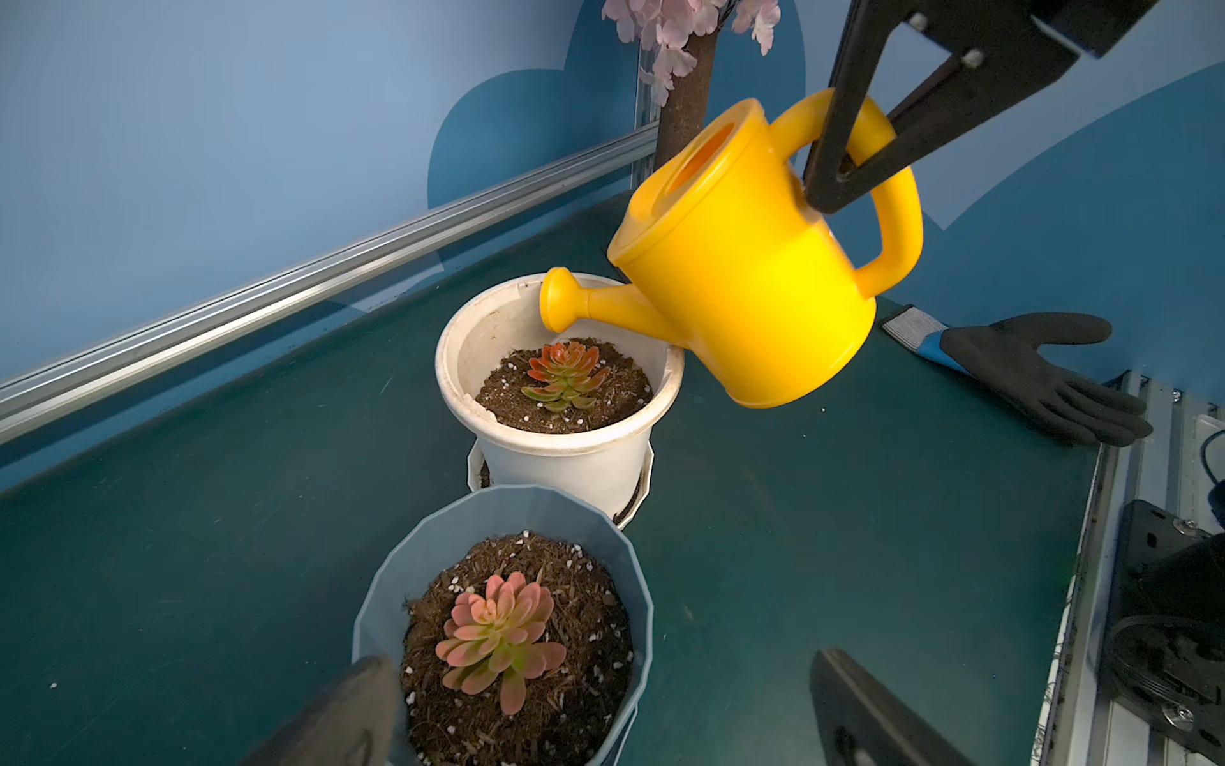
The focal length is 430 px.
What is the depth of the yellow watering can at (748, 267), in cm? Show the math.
Real span ≈ 13.8 cm
Opposite edges: (656, 171), (842, 367)
Span in the image = sqrt((842 - 656)^2 + (367 - 171)^2) = 270 px
Distance from the camera = focal length * real span / span in the image = 430 * 13.8 / 270 = 22.0 cm
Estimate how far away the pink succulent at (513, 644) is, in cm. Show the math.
Real span ≈ 6.1 cm
Opposite edges: (451, 615), (559, 665)
Span in the image = sqrt((559 - 451)^2 + (665 - 615)^2) = 119 px
Distance from the camera = focal length * real span / span in the image = 430 * 6.1 / 119 = 22.0 cm
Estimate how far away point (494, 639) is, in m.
0.214
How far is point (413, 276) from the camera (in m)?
0.544
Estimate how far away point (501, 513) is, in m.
0.251
